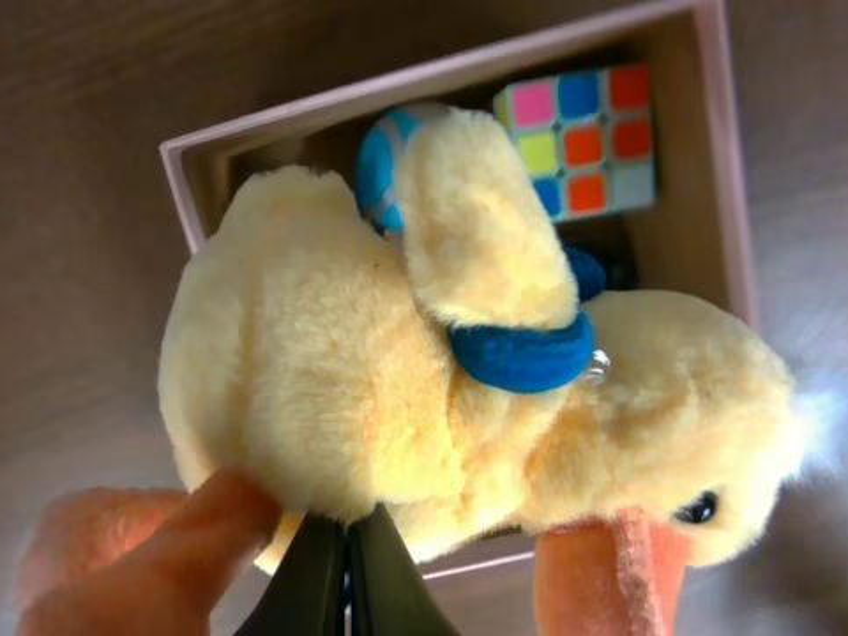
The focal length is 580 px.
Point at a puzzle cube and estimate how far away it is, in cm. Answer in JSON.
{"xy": [573, 115], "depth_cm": 22.7}
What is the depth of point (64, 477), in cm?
34.2
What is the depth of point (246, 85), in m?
0.286
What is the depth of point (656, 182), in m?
0.236
